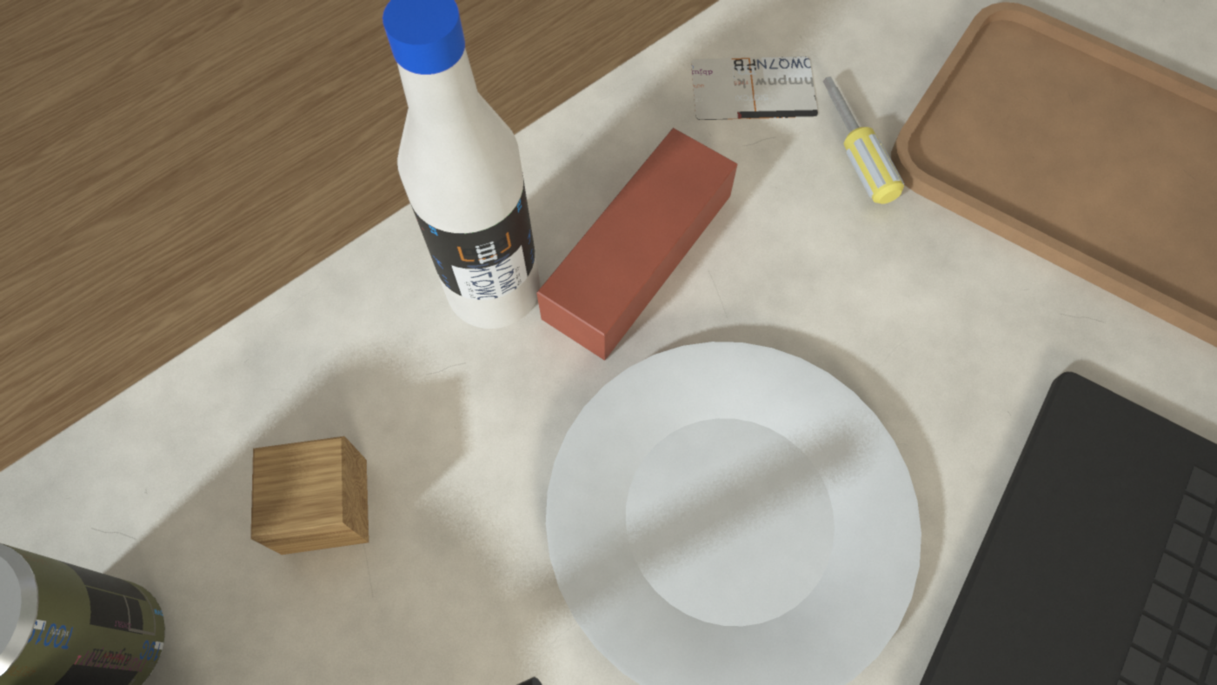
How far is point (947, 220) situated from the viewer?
1.878ft

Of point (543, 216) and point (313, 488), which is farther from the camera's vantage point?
point (543, 216)

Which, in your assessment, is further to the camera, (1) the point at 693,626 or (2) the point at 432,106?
(1) the point at 693,626

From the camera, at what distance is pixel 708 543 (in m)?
0.483

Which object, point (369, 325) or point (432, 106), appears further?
point (369, 325)

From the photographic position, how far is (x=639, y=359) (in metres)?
0.533

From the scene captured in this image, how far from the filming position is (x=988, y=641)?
454 millimetres

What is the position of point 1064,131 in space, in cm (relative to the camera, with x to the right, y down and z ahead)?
(31.5, -14.6, 59.8)

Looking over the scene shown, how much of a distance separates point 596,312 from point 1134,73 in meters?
0.435

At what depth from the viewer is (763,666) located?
17.71 inches

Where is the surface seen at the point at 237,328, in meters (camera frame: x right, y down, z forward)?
(-0.232, -0.009, 0.542)

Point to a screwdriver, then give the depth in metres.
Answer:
(867, 154), 0.568 metres

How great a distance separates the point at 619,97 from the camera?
2.014ft

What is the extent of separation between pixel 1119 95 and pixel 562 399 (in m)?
0.449

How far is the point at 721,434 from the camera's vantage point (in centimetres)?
50.9

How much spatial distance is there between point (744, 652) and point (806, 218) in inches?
10.97

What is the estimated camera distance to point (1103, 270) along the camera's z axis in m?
0.542

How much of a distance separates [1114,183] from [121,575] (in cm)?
66.2
